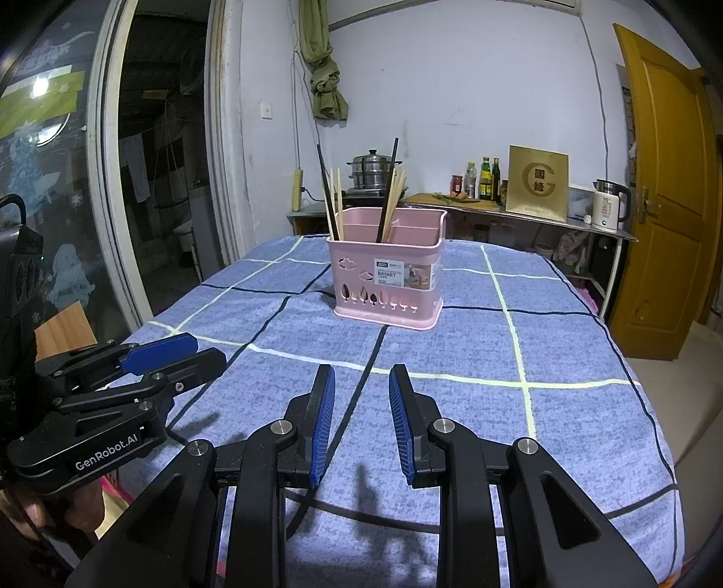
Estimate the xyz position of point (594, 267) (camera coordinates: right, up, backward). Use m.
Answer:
(1.362, 0.213, -1.176)

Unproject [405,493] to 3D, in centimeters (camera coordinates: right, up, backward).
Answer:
(3.3, -13.6, -16.4)

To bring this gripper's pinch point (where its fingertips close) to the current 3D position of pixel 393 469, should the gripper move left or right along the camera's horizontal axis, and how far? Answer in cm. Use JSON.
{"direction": "right", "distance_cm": 2.5}

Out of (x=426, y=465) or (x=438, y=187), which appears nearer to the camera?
(x=426, y=465)

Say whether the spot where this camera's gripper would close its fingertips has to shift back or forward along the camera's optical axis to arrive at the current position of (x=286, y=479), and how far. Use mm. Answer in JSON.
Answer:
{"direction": "back", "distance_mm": 66}

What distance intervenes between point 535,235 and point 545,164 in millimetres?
567

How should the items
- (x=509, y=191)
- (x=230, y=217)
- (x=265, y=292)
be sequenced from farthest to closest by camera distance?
(x=230, y=217), (x=509, y=191), (x=265, y=292)

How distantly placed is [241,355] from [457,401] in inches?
9.95

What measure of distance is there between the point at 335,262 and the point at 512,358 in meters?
0.254

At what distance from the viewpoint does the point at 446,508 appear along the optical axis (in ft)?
0.162

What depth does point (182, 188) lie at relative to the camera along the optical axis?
2.443 m

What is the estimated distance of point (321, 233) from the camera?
1595 millimetres

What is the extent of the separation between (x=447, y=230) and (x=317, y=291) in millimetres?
1262

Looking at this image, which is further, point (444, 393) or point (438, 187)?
point (438, 187)

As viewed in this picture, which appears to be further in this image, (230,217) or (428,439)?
(230,217)

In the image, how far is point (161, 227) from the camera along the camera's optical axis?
2.858m

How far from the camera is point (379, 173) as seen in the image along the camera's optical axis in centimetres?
135.3

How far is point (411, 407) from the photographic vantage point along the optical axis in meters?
0.088

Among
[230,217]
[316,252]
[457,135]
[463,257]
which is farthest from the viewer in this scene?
[457,135]

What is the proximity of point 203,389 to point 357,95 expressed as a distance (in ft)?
6.141

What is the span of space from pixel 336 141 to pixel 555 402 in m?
1.891

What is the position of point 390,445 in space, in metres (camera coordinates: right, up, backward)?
(0.025, -0.115, -0.205)

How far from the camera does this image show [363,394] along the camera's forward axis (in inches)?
10.26

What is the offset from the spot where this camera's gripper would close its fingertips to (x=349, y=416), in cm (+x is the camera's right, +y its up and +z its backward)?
(-1.1, -6.5, -10.7)

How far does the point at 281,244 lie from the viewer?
738 mm

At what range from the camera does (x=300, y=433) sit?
0.076 metres

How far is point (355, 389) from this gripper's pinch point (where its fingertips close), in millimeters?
145
